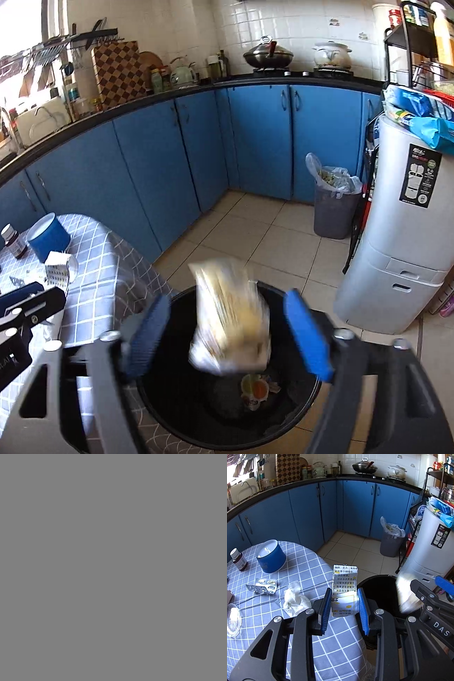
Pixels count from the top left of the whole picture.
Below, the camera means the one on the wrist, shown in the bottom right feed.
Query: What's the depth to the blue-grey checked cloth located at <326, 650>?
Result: It's 13.3 centimetres away.
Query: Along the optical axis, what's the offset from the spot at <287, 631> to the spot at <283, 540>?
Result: The gap is 62.2 centimetres.
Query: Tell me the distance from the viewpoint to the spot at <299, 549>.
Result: Close to 29.2 centimetres.
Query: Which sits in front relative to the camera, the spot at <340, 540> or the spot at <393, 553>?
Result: Should be the spot at <393, 553>.
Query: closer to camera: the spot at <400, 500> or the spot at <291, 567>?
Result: Should be the spot at <291, 567>.
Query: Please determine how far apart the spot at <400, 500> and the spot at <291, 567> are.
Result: 119.2 centimetres or so.
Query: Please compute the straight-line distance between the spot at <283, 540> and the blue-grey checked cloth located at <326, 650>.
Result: About 75.1 centimetres.
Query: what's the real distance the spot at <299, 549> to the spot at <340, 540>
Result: Around 112.2 centimetres, point to point.
